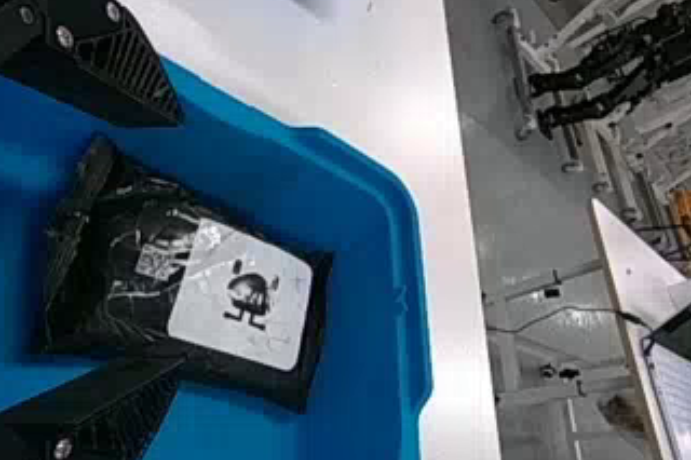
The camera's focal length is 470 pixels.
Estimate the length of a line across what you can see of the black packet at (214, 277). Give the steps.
Physical size: about 13.6 cm
Opposite edges: (51, 239), (324, 303)
Apparent size = sqrt((324 - 51)^2 + (303 - 239)^2) = 280 px
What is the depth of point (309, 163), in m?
0.231
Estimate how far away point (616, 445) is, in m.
2.382
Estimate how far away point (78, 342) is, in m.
0.178
